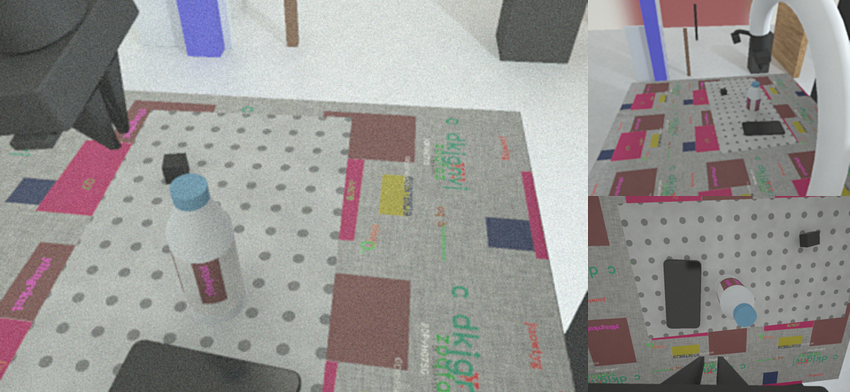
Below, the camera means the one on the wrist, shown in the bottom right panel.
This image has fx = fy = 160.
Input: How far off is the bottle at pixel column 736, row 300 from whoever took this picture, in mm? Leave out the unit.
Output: 225
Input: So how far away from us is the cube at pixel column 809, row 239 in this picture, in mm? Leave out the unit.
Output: 310
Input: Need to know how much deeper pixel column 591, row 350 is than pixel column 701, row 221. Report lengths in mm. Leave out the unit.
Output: 60
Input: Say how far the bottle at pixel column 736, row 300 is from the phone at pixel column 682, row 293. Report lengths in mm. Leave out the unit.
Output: 149
